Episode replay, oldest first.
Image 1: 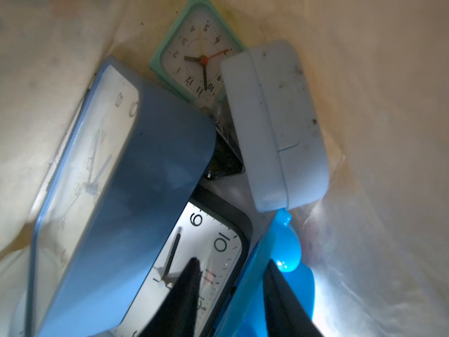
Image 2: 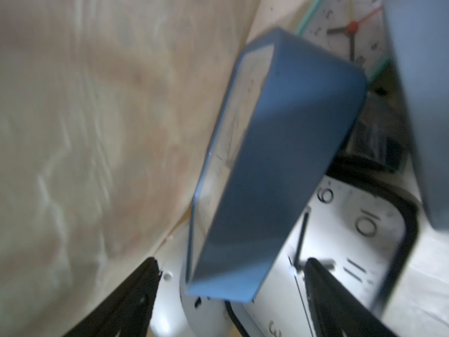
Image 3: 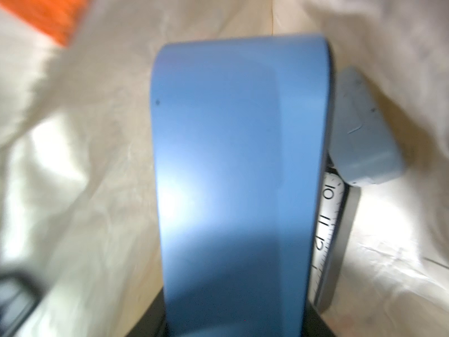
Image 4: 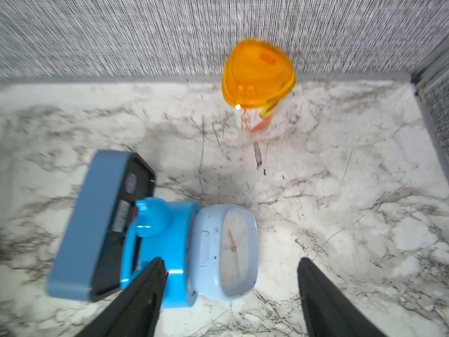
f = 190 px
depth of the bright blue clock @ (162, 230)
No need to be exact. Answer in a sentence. I'd estimate 0.19 m.
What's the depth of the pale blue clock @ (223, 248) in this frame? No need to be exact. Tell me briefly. 0.20 m or so.
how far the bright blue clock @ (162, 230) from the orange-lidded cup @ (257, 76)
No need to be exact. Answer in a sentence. They're about 0.20 m apart.
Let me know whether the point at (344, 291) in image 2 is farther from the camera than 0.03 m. Yep.
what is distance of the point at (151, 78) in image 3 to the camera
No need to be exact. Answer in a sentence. The depth is 0.06 m.
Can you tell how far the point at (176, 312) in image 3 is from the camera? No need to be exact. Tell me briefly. 0.06 m from the camera.
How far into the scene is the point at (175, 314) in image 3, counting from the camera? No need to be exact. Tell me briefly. Depth: 0.06 m.
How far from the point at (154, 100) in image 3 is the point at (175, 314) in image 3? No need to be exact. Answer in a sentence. I get 0.06 m.
